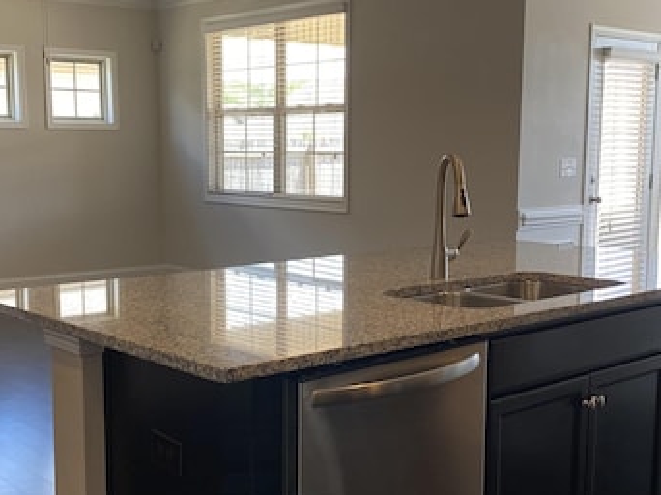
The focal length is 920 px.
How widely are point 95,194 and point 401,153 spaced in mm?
3262

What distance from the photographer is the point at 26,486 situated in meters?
3.59

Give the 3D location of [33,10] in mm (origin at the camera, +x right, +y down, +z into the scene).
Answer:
(-2632, -2095, 8177)

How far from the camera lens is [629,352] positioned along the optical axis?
276cm

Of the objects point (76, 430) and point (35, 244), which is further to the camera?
point (35, 244)

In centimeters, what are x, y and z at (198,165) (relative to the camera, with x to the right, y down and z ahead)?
(-126, -78, 879)

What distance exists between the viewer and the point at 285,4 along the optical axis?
7681 mm

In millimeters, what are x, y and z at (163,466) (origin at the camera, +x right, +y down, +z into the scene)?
(-392, 515, 2129)

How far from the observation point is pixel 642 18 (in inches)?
274

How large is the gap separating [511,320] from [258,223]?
19.8ft

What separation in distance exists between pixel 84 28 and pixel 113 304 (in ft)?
21.9

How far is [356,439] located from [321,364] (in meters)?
0.23

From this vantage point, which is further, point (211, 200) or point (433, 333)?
point (211, 200)

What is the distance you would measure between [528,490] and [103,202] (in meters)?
6.94

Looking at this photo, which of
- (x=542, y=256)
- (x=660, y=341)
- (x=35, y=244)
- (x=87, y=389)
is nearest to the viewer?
(x=87, y=389)

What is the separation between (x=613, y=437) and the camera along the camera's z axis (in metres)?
2.75

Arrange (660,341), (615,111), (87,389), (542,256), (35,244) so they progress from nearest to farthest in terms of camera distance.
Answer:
(87,389)
(660,341)
(542,256)
(615,111)
(35,244)

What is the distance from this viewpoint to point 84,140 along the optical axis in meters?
8.59

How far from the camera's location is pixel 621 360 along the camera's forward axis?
8.97ft

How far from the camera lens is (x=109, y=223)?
883 centimetres

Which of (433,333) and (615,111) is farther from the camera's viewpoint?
(615,111)

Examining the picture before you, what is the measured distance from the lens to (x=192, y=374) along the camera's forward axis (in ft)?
6.14

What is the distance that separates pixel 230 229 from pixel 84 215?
1.41m
